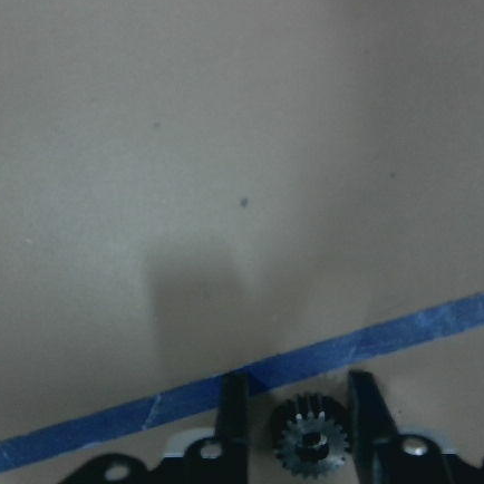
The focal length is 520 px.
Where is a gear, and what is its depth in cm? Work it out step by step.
Position in the image: (310, 438)
Opposite edges: (273, 439), (346, 432)
Span in the image = √((346 − 273)² + (439 − 432)²) = 73 px
Real span ≈ 2.1 cm
Depth = focal length × real span / span in the image = 520 × 2.1 / 73 = 15.0 cm
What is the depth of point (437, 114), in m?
0.14
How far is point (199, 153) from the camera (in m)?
0.14
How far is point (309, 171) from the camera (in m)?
0.14
